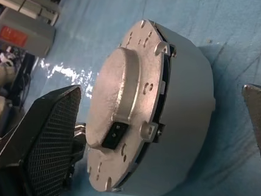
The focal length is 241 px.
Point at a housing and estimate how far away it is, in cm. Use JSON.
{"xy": [185, 102], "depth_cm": 10.1}
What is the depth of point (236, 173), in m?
0.101
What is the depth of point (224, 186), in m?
0.103
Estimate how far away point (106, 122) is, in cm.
11.1
